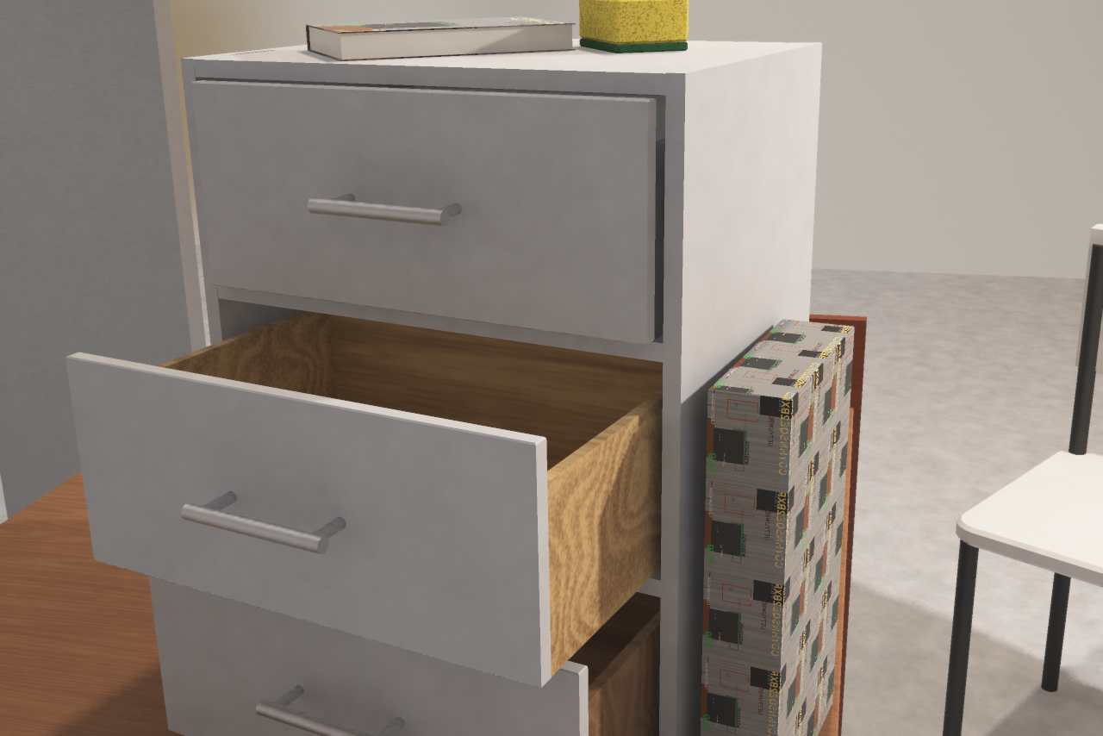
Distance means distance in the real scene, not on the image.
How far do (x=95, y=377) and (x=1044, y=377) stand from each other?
3.61 m

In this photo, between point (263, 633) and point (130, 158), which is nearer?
point (263, 633)

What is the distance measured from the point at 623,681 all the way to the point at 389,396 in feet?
1.16

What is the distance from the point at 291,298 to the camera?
95.8 centimetres

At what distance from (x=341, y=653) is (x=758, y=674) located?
0.29 metres

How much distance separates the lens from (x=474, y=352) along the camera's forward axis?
1.03 meters

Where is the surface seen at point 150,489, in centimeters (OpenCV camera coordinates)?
(-27.1, 8.2, 85.9)

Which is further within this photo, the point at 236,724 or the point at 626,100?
the point at 236,724

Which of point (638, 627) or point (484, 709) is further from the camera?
point (638, 627)

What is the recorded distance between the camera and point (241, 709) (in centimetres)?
95.1

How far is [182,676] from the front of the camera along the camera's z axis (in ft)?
3.19

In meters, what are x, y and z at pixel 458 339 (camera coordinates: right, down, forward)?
(-0.075, -0.024, 1.036)

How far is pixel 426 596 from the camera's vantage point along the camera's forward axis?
764mm

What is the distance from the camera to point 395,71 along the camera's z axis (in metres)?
0.86

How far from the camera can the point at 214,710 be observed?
966 mm

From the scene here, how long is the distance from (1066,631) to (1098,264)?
2.712ft

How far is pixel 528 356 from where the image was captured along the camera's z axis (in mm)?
1008
